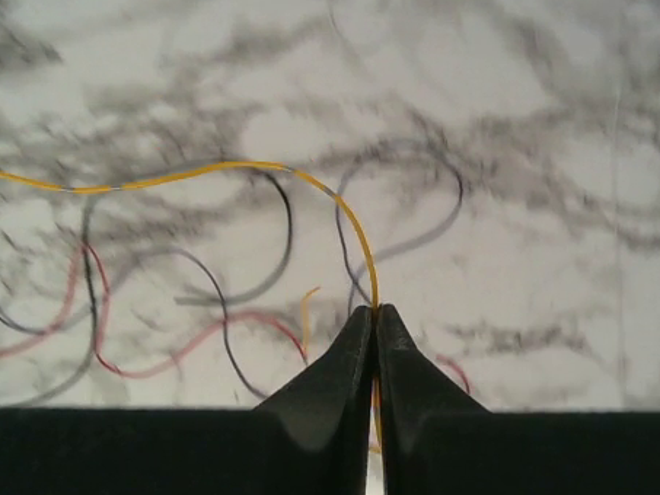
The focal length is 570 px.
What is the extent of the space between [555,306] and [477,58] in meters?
0.191

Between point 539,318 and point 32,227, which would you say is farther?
point 32,227

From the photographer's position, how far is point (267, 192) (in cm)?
42.2

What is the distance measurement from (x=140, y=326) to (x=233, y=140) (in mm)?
151

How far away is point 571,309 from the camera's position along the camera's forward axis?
402 mm

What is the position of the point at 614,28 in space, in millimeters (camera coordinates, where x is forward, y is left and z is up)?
(406, -211, 164)

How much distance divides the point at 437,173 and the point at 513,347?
138mm

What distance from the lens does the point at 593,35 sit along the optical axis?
0.407m

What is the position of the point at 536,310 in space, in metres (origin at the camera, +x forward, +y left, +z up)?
(0.404, -0.150, -0.046)

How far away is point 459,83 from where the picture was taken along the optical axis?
413mm

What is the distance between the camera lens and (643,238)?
1.311 ft

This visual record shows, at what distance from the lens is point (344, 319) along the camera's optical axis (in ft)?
1.362

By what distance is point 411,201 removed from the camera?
41.4 centimetres

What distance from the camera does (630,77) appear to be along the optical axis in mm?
404

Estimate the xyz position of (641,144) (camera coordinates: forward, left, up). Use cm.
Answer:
(40.2, -23.0, 7.6)

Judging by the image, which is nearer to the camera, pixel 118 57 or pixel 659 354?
pixel 659 354

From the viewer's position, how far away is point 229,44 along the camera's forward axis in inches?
16.83

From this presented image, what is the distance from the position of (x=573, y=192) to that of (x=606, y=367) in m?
0.130

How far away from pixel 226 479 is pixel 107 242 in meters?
0.428

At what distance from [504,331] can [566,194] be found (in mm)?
110
